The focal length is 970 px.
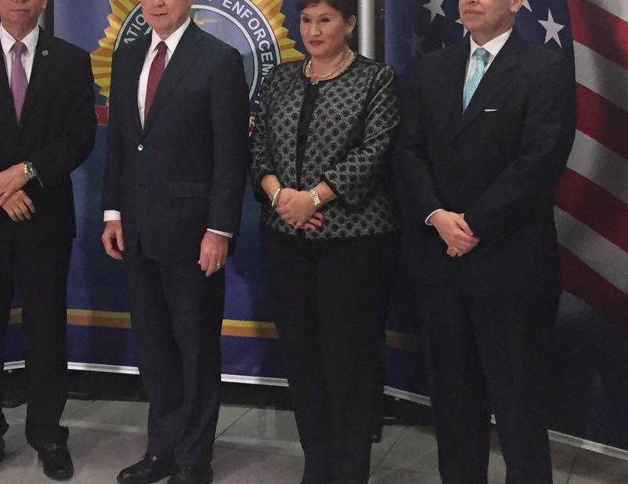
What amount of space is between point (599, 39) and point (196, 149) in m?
1.35

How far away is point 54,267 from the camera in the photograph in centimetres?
327

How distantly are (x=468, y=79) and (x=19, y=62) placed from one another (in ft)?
4.96

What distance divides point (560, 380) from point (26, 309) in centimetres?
185

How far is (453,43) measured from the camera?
10.0ft

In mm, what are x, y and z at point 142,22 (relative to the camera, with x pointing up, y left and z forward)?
(858, 669, 3774)

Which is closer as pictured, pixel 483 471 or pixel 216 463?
pixel 483 471

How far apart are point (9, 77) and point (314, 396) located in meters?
1.47

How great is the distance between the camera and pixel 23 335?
4.13 metres

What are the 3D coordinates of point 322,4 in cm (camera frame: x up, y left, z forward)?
(71, -2, 290)

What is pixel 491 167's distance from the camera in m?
2.69

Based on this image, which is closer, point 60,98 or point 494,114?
point 494,114

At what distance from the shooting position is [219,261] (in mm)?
3017

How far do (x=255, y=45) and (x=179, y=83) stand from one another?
0.76 meters

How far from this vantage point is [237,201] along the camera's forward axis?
117 inches

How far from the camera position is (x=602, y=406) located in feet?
10.9

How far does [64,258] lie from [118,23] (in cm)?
105

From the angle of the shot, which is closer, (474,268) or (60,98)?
(474,268)

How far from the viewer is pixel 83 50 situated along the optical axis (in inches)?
133

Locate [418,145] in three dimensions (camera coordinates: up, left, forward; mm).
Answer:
(281, -306, 2845)

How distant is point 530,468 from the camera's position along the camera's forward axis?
2.78 metres
